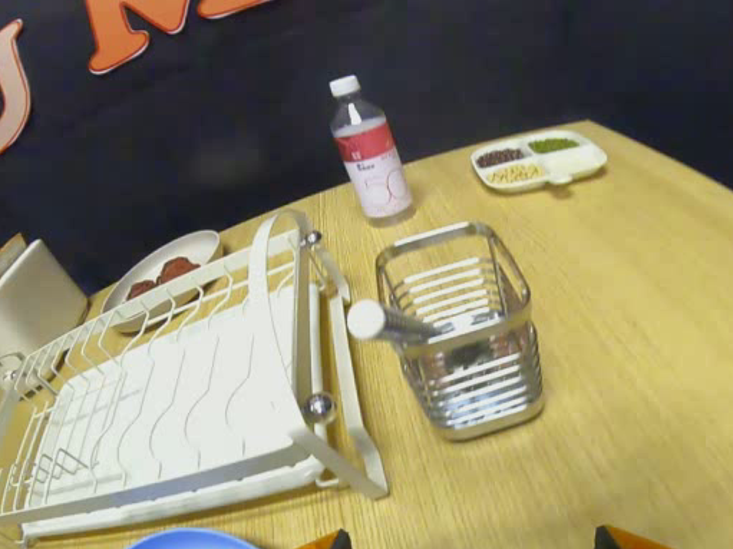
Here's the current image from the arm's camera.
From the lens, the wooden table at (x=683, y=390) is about 21.4 cm away.
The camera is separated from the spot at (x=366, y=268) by 44.8 cm.
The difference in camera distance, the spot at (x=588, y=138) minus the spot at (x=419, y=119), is -15.0 cm.
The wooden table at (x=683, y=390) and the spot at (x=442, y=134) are 61.3 cm apart.
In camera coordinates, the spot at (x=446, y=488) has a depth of 22.7 cm.
